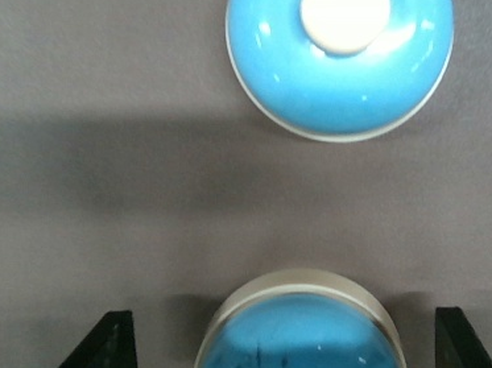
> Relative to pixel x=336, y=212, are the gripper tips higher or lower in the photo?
Lower
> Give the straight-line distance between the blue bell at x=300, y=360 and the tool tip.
Approx. 4.3 cm
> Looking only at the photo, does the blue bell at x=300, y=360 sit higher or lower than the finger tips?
Lower
